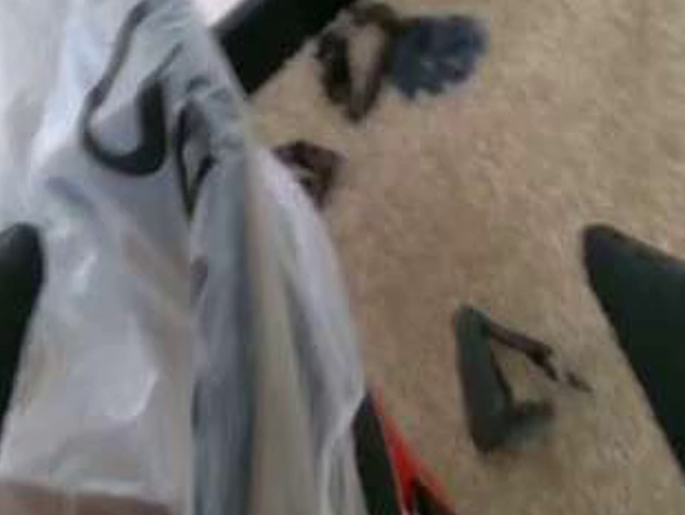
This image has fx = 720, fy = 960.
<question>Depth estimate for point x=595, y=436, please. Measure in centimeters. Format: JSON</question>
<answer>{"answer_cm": 33.9}</answer>
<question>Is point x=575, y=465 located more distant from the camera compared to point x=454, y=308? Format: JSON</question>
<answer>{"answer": false}</answer>
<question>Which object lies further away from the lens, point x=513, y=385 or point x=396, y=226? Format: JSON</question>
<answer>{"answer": "point x=396, y=226"}</answer>
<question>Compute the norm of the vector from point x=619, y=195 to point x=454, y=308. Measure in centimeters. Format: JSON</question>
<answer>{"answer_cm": 9.0}</answer>
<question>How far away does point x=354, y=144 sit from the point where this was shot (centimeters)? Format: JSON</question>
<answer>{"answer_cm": 45.7}</answer>
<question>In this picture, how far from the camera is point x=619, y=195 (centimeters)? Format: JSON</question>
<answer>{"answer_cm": 37.6}</answer>
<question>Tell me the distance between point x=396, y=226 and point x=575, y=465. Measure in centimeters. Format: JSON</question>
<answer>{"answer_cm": 14.1}</answer>
